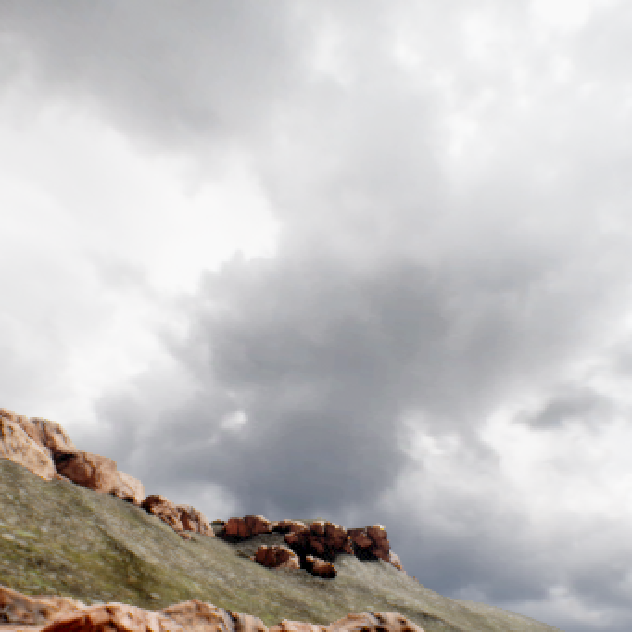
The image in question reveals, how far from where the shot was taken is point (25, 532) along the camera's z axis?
183ft

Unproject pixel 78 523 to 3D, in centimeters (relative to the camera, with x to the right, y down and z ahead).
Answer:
(-2667, 2386, 6502)

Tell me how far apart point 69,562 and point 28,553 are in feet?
11.8

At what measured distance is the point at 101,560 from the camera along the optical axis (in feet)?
184

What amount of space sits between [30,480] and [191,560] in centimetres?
2305

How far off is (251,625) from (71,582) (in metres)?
22.3

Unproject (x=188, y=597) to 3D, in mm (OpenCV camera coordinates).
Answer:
(-12016, 26881, 53493)

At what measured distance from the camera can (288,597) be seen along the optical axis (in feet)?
223

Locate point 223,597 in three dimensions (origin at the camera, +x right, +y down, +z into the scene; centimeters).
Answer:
(-952, 2941, 5847)

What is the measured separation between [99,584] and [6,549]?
28.4 feet

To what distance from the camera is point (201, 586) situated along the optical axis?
5898cm

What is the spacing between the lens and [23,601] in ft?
114

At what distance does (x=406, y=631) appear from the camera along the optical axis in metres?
43.9

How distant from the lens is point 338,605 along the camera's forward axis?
71.3 metres

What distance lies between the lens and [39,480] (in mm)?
76024

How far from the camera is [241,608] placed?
5713cm
